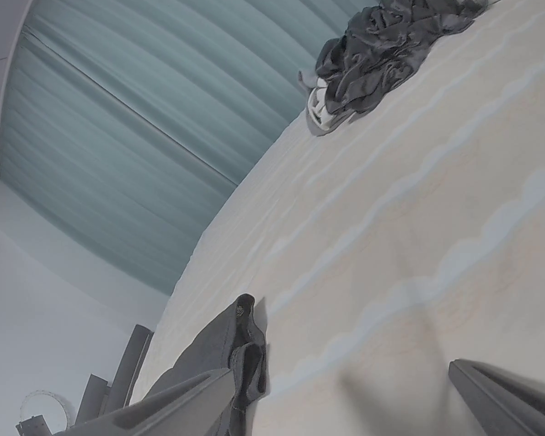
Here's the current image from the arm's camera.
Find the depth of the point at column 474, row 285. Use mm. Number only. 69
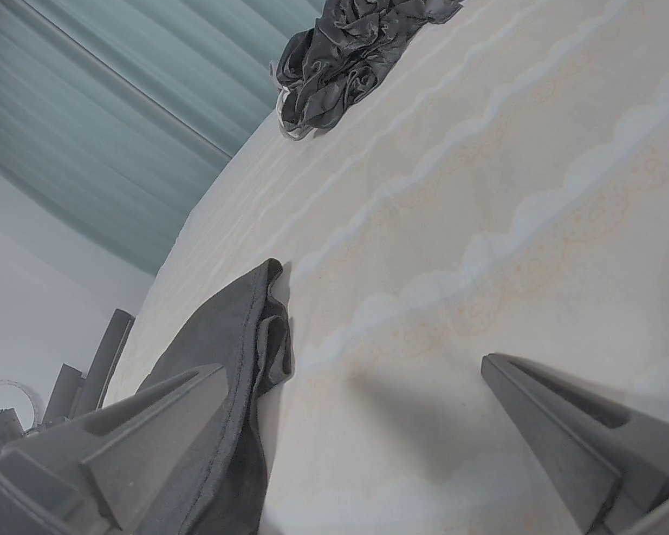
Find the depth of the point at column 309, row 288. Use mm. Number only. 190
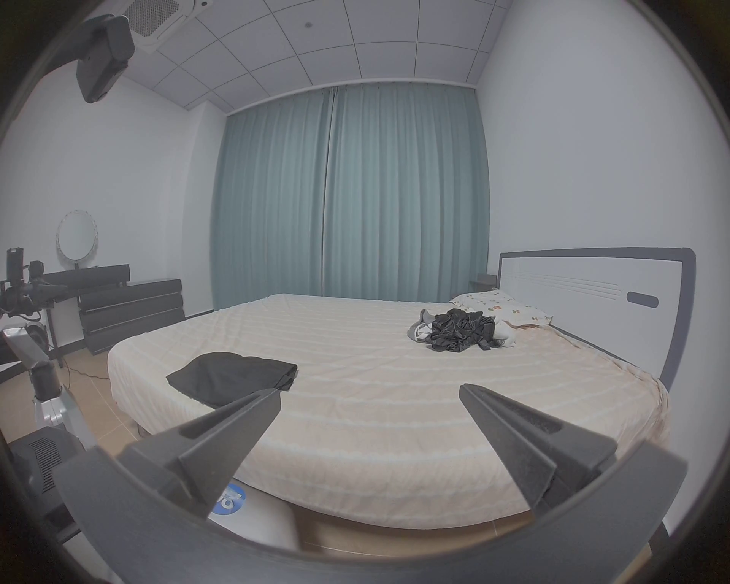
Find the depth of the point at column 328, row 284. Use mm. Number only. 2055
